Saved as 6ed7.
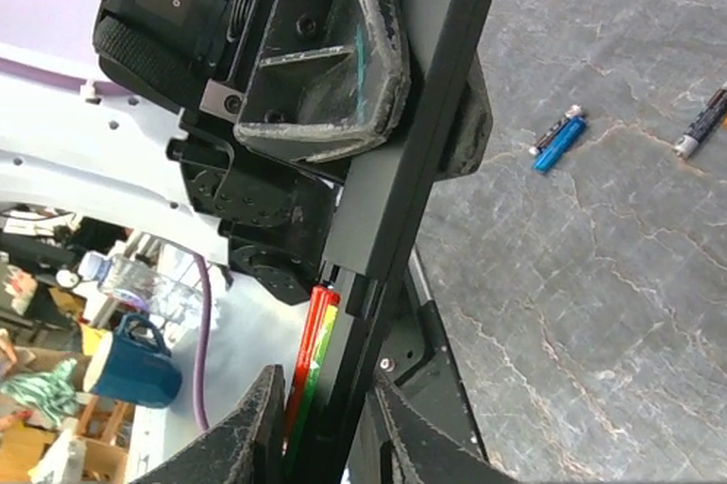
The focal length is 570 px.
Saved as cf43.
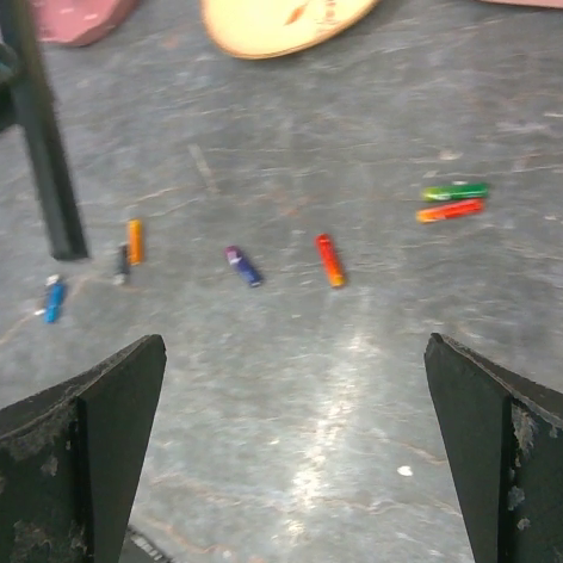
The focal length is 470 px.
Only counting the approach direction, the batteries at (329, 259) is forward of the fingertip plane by 16 centimeters.
